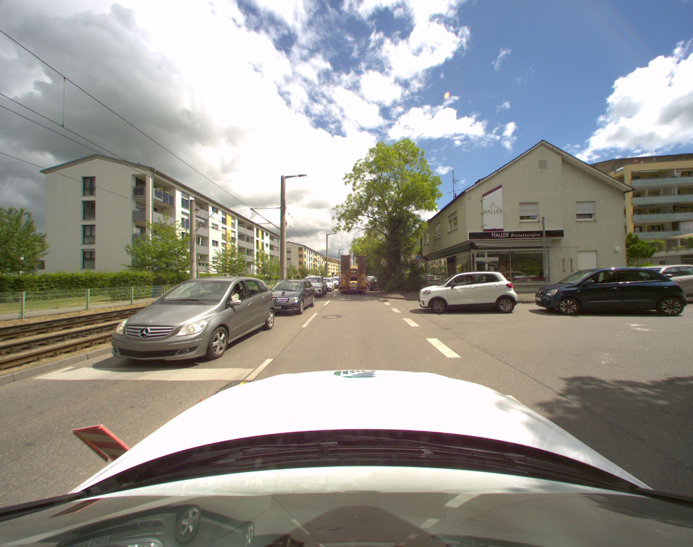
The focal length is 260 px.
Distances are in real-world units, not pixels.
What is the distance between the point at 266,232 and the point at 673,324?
219 ft

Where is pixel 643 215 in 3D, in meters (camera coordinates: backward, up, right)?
(-40.17, 8.62, 45.23)

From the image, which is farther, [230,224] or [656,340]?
[230,224]

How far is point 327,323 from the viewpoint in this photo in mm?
8823

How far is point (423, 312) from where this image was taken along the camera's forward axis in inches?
416

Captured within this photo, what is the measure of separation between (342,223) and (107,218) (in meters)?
26.7

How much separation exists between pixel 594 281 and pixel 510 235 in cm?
867

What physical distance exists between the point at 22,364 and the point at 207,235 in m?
39.3

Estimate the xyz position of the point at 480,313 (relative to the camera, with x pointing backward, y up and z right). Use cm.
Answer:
(-982, -155, 489)

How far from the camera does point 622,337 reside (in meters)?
5.65

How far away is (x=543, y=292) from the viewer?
9600 mm

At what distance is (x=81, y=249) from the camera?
29.3 meters

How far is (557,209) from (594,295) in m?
10.6

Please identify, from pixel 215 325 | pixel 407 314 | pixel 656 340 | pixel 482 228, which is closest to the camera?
pixel 215 325

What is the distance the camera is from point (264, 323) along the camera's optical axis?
24.0 ft

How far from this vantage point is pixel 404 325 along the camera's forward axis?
26.1 ft

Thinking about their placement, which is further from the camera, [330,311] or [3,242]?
[3,242]

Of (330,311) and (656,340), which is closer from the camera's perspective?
(656,340)

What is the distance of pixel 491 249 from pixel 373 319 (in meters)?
11.3

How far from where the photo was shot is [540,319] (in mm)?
8179

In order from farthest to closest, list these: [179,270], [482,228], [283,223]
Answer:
[179,270] → [283,223] → [482,228]

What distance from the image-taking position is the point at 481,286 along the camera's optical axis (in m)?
9.78

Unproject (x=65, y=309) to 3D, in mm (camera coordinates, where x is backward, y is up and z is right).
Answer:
(-14464, -2043, -15955)
